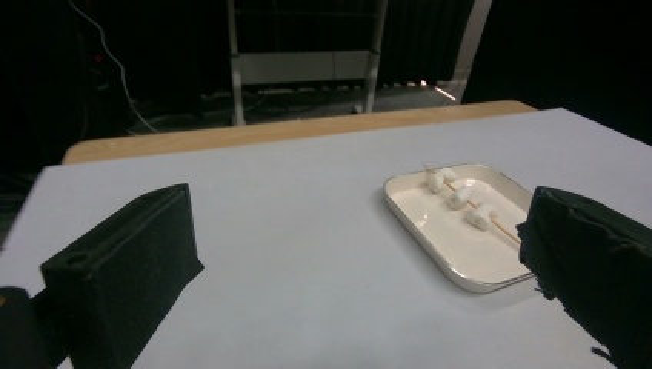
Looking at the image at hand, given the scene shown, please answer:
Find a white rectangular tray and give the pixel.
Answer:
(432, 251)

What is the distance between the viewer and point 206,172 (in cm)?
37.1

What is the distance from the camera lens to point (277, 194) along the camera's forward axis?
0.35 m

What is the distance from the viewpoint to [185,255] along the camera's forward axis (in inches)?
3.24

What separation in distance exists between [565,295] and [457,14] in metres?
2.64

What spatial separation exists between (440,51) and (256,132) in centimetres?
228.3

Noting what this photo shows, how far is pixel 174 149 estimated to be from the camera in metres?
0.44

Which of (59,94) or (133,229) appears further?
(59,94)

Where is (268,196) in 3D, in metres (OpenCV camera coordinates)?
(-0.059, 0.011, 0.344)

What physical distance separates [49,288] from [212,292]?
0.20 m

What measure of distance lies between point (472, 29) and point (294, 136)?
245.6 cm

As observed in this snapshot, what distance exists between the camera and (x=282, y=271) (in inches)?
10.47

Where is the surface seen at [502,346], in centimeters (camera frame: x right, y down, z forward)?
(12.0, 11.0, 22.6)

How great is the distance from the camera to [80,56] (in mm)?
1103

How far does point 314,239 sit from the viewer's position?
29.7cm

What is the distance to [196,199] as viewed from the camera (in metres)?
0.33

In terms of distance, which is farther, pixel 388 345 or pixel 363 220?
pixel 363 220

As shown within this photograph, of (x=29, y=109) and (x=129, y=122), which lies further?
(x=129, y=122)
